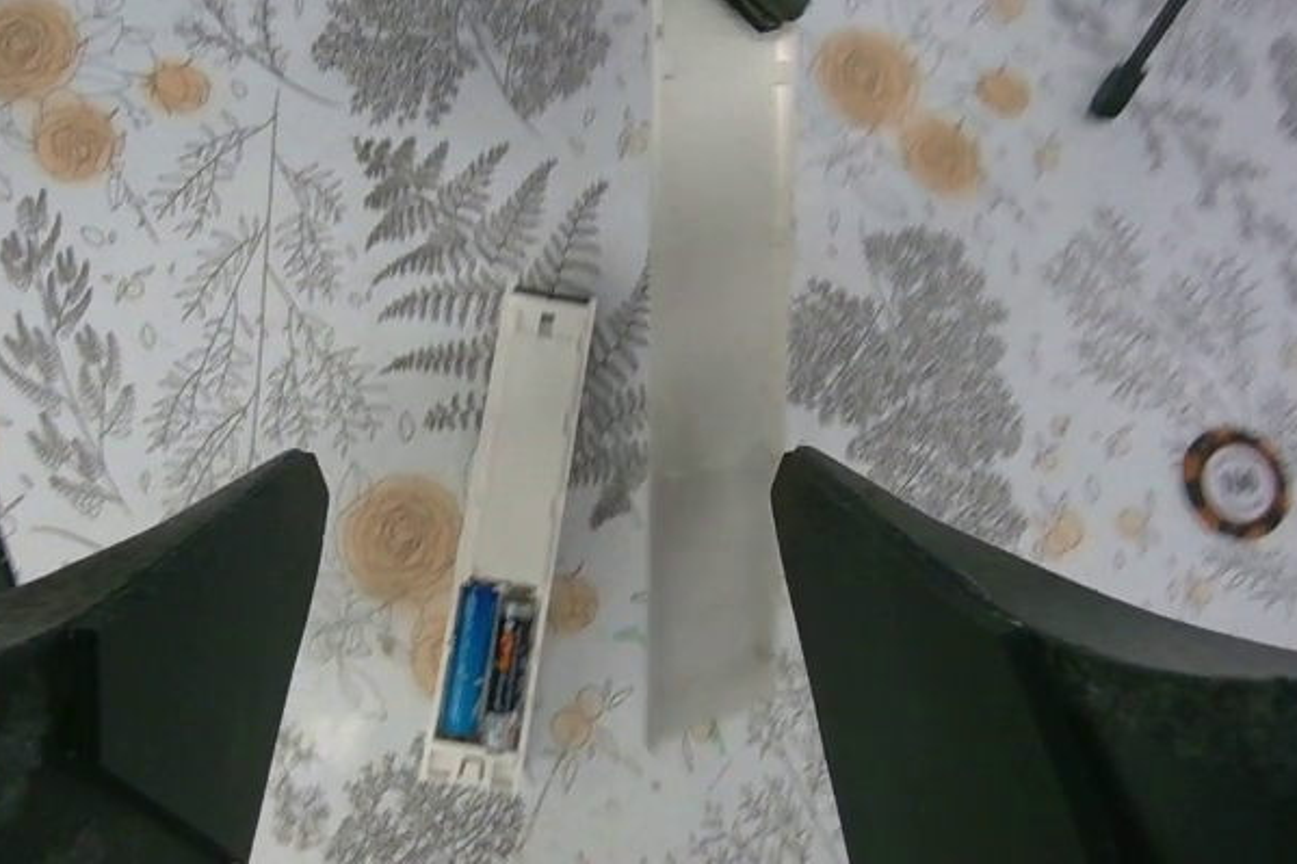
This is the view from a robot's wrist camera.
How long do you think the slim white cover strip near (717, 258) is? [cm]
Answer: I'd say 12.2 cm.
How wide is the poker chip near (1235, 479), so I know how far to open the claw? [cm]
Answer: Looks like 3.8 cm.
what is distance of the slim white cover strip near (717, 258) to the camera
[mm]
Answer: The slim white cover strip near (717, 258) sits about 152 mm away.
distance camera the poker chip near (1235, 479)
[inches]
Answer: The camera is 13.1 in from the poker chip near (1235, 479).
